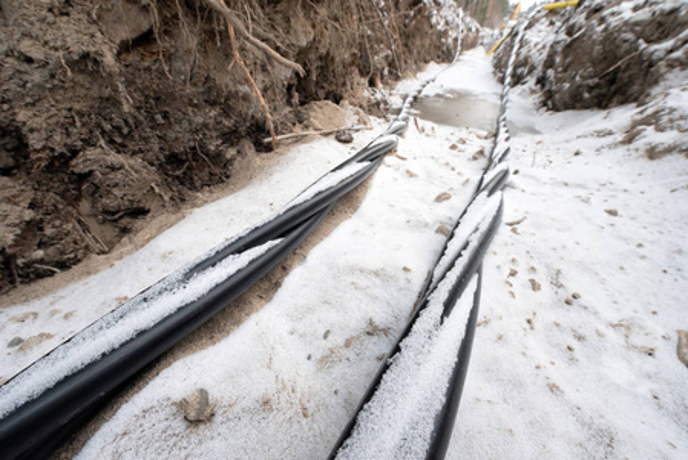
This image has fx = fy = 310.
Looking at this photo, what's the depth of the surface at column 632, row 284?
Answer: 546 mm
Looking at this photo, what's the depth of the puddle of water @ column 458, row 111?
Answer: 1715 mm
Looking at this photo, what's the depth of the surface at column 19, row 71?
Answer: 548 mm
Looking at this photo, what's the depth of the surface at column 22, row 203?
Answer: 572 mm
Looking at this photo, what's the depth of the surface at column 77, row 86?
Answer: 600 mm
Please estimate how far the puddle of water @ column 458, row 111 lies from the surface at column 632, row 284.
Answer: 1389 mm
